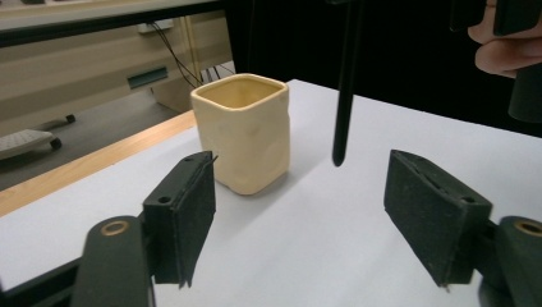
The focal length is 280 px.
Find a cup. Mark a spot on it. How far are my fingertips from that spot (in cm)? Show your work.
Where the fingertips would meet: at (295, 171), depth ≈ 11.4 cm
Cup: at (243, 131), depth ≈ 25.7 cm
Ahead = object depth − fingertip depth = 25.7 − 11.4 = 14.3 cm
Right of the fingertips ≈ -3.6 cm
Down from the fingertips ≈ -2.8 cm
Straight-line distance = √(ahead² + right² + down²) = √(14.3² + (-3.6)² + (-2.8)²) = 15.0 cm
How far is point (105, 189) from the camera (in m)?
0.332
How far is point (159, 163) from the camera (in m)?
0.374
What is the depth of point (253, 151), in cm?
27.4
